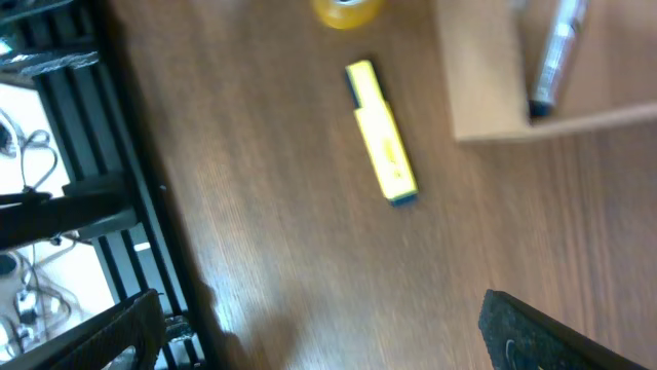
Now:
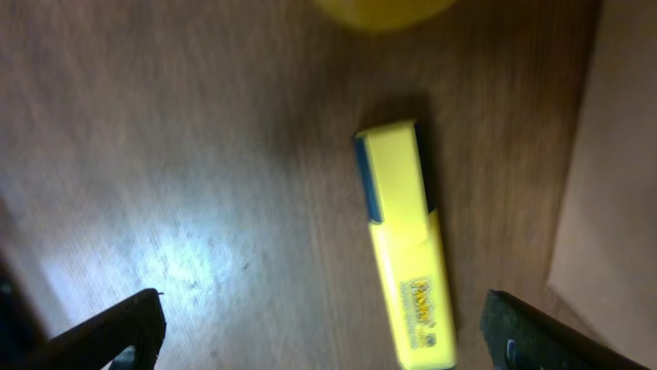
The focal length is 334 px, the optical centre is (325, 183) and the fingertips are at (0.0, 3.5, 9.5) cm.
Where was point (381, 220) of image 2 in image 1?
[361, 106]
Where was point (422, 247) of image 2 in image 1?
[383, 118]
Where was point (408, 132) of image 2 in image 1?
[367, 63]
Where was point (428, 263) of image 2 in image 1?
[389, 127]
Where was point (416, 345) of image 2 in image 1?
[391, 178]
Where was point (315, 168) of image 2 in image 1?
[328, 92]
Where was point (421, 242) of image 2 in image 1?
[382, 115]
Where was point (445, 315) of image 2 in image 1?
[403, 157]
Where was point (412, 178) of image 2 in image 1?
[373, 83]
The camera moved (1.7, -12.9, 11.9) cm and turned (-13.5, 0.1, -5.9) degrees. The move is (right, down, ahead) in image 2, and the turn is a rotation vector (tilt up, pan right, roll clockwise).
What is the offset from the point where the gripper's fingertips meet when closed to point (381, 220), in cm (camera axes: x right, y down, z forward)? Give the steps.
In image 1: (361, 106)
Lens distortion: small
Without the rotation = (361, 106) rotated by (13.5, -0.1, 5.9) degrees = (376, 21)
Disparity in y = 21 - 220 = -199 px
Pixels from centre = 21 - 183 = -162 px
Depth = (focal length * move down - pixels from centre * move ahead) / disparity = (334 * (-12.9) - (-162) * 11.9) / (-199) = (-4308.6 - (-1927.8)) / (-199) = -2380.8 / (-199) = 12.0 cm
Right of the camera = (x - centre x) * depth / focal length = (381 - 325) * 12.0 / 334 = 2.0 cm
Down from the camera = (y - centre y) * depth / focal length = (220 - 183) * 12.0 / 334 = 1.3 cm
Offset = (right, down, depth) - fingertips = (2.0, 1.3, 12.0) - (0.0, 3.5, 9.5) = (2.0, -2.2, 2.5) cm
If I closed now, would that point be between the fingertips? no
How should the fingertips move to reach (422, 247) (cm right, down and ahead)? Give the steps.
In image 1: (383, 118)
Lens distortion: small
Without the rotation = (383, 118) rotated by (13.5, -0.1, 5.9) degrees = (398, 38)
Disparity in y = 38 - 247 = -209 px
Pixels from centre = 38 - 183 = -145 px
Depth = (focal length * move down - pixels from centre * move ahead) / disparity = (334 * (-12.9) - (-145) * 11.9) / (-209) = (-4308.6 - (-1725.5)) / (-209) = -2583.1 / (-209) = 12.4 cm
Right of the camera = (x - centre x) * depth / focal length = (422 - 325) * 12.4 / 334 = 3.6 cm
Down from the camera = (y - centre y) * depth / focal length = (247 - 183) * 12.4 / 334 = 2.4 cm
Offset = (right, down, depth) - fingertips = (3.6, 2.4, 12.4) - (0.0, 3.5, 9.5) = (3.6, -1.1, 2.9) cm
If I closed now, would that point be between the fingertips? no
